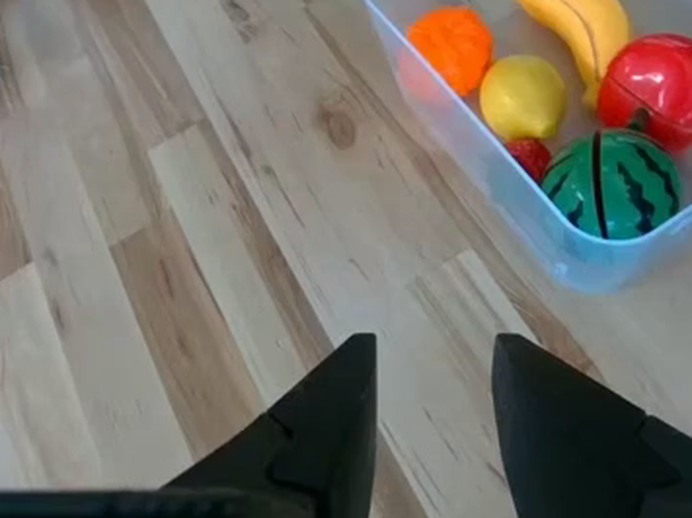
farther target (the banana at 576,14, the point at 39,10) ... point at 39,10
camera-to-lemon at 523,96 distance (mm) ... 307
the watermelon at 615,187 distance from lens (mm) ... 269
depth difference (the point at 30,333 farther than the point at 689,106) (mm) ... 79
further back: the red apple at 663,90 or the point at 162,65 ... point at 162,65
